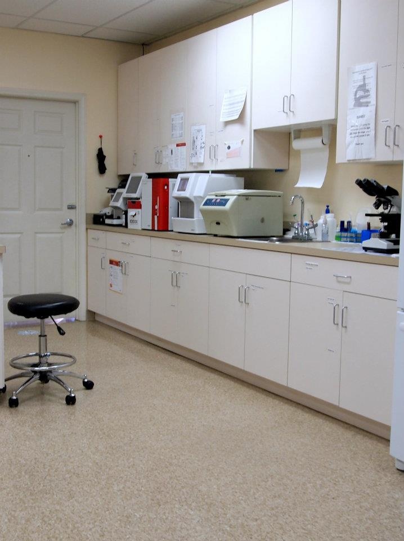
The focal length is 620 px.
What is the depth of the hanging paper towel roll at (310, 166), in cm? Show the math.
Endpoints: (311, 137), (311, 188)
Real size: about 33.2 cm
Size in the image = 188 - 137 = 51 px
Distance = focal length * real size / size in the image = 620 * 33.2 / 51 = 403.6 cm
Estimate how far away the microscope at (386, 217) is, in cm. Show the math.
Endpoints: (374, 179), (382, 253)
Real size: about 37.8 cm
Size in the image = sqrt((382 - 374)^2 + (253 - 179)^2) = 74 px
Distance = focal length * real size / size in the image = 620 * 37.8 / 74 = 316.7 cm
